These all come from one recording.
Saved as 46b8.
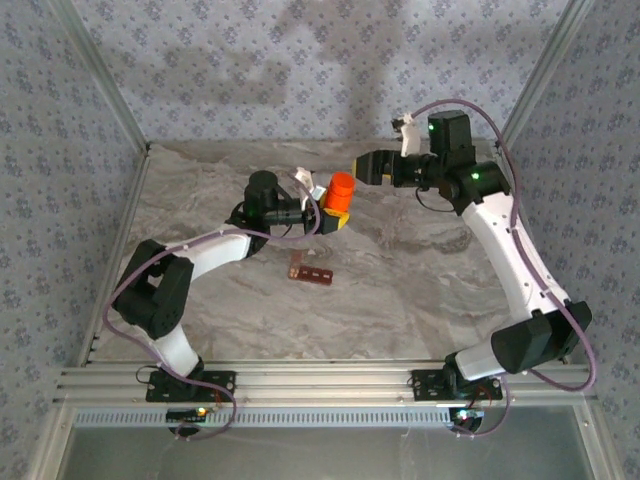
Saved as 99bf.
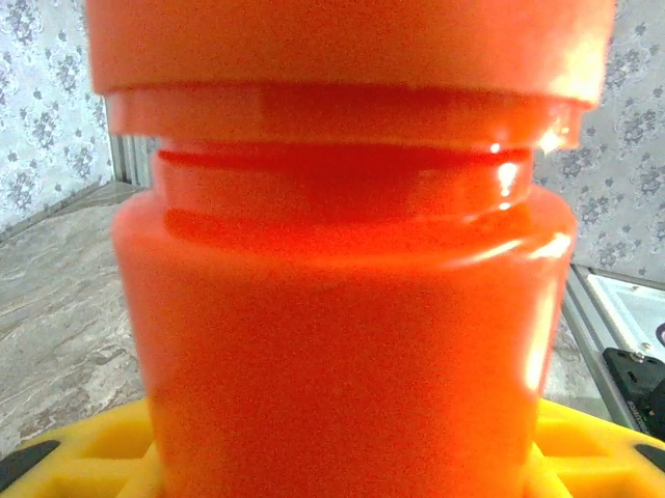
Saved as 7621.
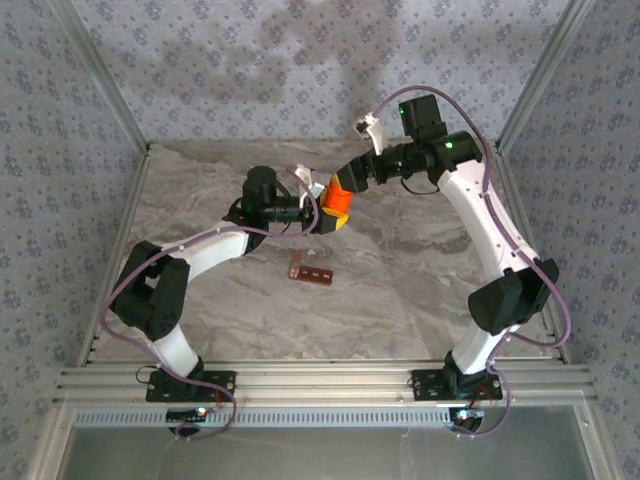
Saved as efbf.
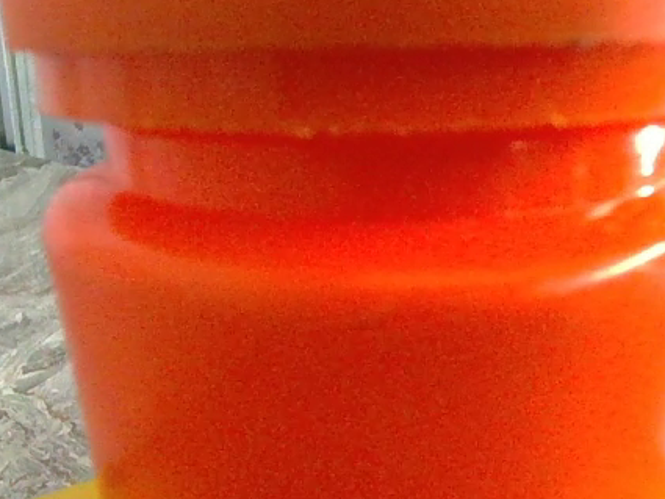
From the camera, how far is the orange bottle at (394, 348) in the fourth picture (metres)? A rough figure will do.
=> 0.04
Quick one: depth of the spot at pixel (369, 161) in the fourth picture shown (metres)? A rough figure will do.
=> 0.05
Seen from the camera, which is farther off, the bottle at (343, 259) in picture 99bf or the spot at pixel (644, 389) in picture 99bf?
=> spot at pixel (644, 389) in picture 99bf
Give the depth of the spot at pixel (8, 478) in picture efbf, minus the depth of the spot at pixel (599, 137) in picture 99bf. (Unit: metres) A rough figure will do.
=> -0.23
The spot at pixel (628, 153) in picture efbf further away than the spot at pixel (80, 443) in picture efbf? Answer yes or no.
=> no
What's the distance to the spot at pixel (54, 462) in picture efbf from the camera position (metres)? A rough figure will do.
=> 0.36
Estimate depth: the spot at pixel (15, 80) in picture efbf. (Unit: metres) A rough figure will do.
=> 0.69
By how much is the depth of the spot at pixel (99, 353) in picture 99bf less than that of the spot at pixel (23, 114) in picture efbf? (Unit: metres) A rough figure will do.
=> 0.34
